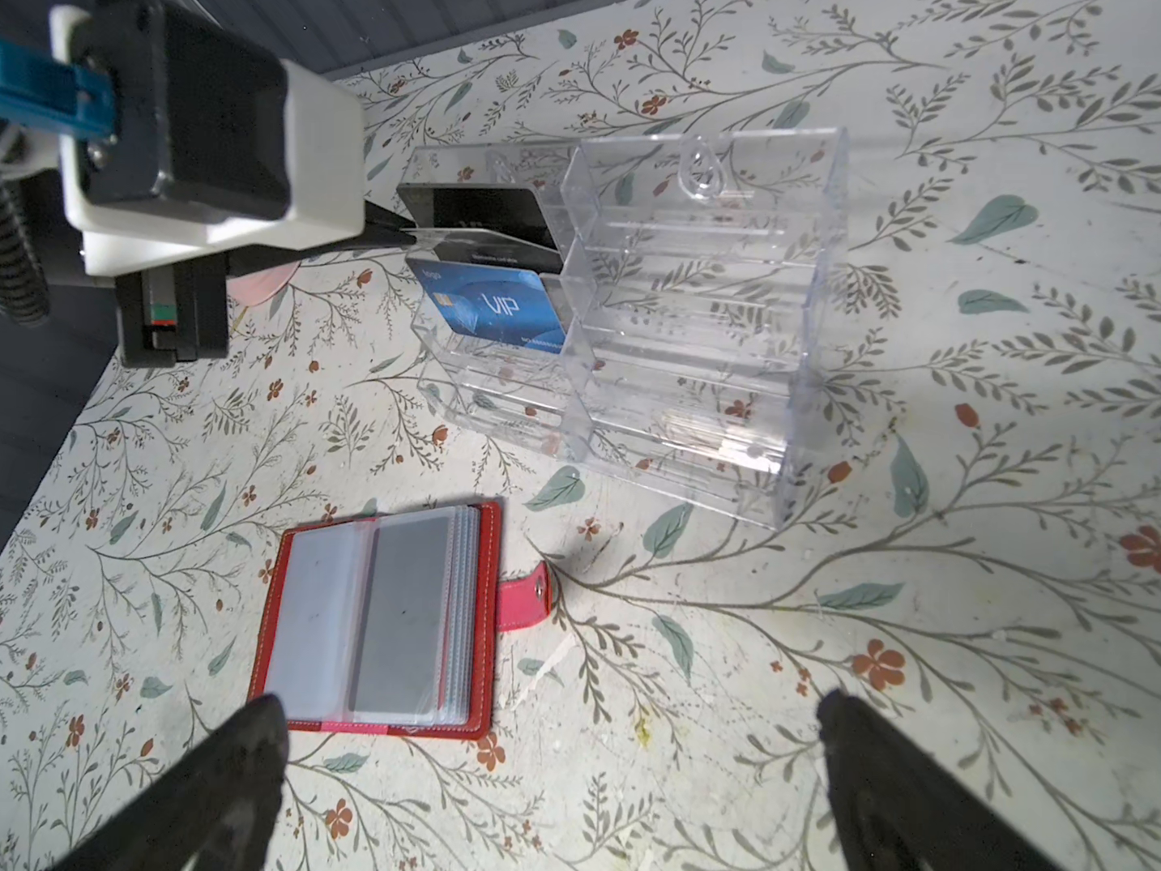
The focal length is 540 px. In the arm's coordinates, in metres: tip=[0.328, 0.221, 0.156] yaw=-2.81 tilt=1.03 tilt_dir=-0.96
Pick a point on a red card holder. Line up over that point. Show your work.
Red card holder: pixel (530, 595)
Going straight down, the gripper lands at: (718, 737)
Error right in the picture: about -0.079 m
Error up in the picture: about 0.056 m
Picture right, in the arm's axes = (cos(yaw), sin(yaw)) = (cos(-2.81), sin(-2.81)) = (-0.946, -0.326)
Picture up, in the arm's axes = (-sin(yaw), cos(yaw)) = (0.326, -0.946)
Move = error right * picture right + error up * picture up = -0.079 * (-0.946, -0.326) + 0.056 * (0.326, -0.946) = (0.093, -0.027) m
Goal = tip + move = (0.328, 0.221) + (0.093, -0.027) = (0.421, 0.194) m
Distance to move = sqrt(0.093^2 + (-0.027)^2) = 0.097 m
Already lined up (within 0.02 m)? 0.097 >= 0.02, so no
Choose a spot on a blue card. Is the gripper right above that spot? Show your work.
Blue card: pixel (492, 301)
Going straight down, the gripper lands at: (718, 737)
Error right in the picture: about -0.069 m
Error up in the picture: about 0.168 m
Picture right, in the arm's axes = (cos(yaw), sin(yaw)) = (cos(-2.81), sin(-2.81)) = (-0.946, -0.326)
Picture up, in the arm's axes = (-sin(yaw), cos(yaw)) = (0.326, -0.946)
Move = error right * picture right + error up * picture up = -0.069 * (-0.946, -0.326) + 0.168 * (0.326, -0.946) = (0.120, -0.136) m
Goal = tip + move = (0.328, 0.221) + (0.120, -0.136) = (0.448, 0.085) m
Distance to move = sqrt(0.120^2 + (-0.136)^2) = 0.181 m
Lined up (within 0.02 m)? 0.181 >= 0.02, so no
